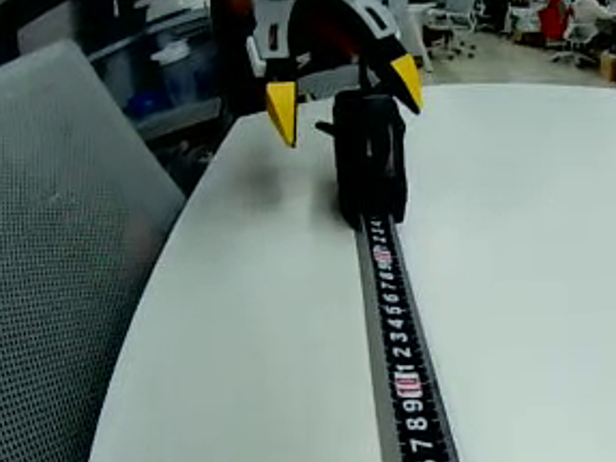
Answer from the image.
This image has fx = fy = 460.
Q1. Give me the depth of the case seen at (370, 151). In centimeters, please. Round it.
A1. 28 cm

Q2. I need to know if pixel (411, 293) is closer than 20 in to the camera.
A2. Yes

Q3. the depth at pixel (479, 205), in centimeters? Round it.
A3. 31 cm

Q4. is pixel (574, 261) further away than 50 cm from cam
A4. No

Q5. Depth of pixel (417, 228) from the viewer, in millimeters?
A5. 291 mm

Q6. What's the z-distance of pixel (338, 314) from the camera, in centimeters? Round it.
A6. 23 cm

